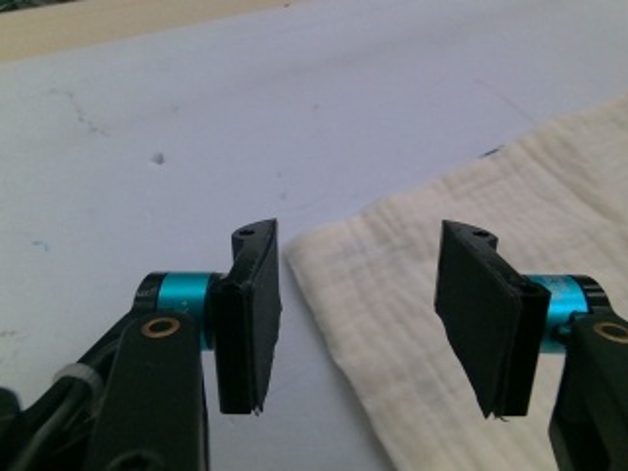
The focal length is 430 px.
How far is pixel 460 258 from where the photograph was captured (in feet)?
0.309

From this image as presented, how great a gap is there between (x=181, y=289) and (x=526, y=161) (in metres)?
0.204

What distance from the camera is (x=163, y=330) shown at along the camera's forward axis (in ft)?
0.223

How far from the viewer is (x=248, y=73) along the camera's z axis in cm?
23.4

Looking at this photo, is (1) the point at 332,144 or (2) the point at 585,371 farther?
(1) the point at 332,144

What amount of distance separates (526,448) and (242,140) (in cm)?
17.1

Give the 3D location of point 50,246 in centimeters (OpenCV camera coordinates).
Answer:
(-10.1, 0.4, 16.3)

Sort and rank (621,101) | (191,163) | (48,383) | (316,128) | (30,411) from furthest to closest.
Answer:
(621,101) > (316,128) > (191,163) > (48,383) > (30,411)

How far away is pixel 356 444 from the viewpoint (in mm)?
137

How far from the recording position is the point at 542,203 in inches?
8.15

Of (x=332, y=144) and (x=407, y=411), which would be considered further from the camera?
(x=332, y=144)

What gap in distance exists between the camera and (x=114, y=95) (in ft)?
0.697

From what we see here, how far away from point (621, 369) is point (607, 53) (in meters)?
0.326

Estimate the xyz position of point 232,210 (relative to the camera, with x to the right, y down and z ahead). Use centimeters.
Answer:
(-3.5, -1.0, 18.2)

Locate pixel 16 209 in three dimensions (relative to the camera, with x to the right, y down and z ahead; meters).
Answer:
(-0.119, -0.011, 0.170)

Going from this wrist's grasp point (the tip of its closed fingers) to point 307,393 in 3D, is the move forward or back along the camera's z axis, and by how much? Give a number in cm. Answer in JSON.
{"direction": "forward", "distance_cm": 3.1}

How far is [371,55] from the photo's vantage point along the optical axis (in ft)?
0.848

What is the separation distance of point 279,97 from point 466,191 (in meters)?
0.108

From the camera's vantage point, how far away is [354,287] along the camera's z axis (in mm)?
169

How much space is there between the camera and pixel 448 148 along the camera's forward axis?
0.221 metres

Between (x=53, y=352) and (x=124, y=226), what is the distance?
0.174 feet

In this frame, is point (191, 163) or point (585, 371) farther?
point (191, 163)

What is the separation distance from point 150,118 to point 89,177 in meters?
0.043

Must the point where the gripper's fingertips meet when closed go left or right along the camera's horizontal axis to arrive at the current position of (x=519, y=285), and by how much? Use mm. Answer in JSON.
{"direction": "right", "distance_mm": 26}

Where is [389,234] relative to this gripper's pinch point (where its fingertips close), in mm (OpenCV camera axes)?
(22, -8, 72)

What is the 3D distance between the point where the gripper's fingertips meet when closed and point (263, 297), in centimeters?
3.6

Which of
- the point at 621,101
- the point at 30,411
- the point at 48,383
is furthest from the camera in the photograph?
the point at 621,101
